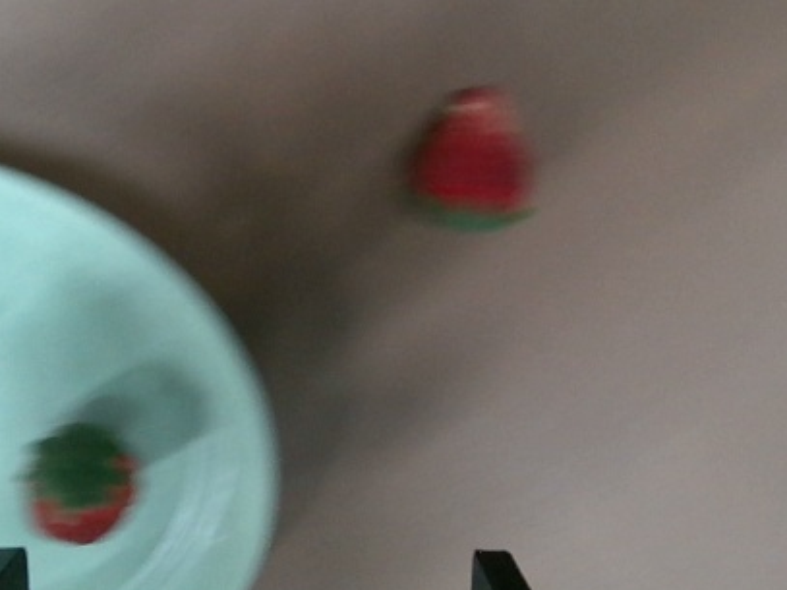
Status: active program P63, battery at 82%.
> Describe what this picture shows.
A blurry view from above shows one strawberry on a pale blue-green plate and another on the plain surface beside it, with dark gripper tips at the bottom edge.
> wrist camera vertical offset from the tool axis to the plate at pixel <182, 393>
Round it.
3 centimetres up relative to the gripper axis.
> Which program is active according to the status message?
P63
> Where is the plate at pixel <182, 393> left-right relative to the gripper fingers, and how far? Round it.
Roughly 2 centimetres to the left for the plate at pixel <182, 393>.
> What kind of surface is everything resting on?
It is a plain, greyish-brown surface.
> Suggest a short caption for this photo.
Strawberries on and beside a plate
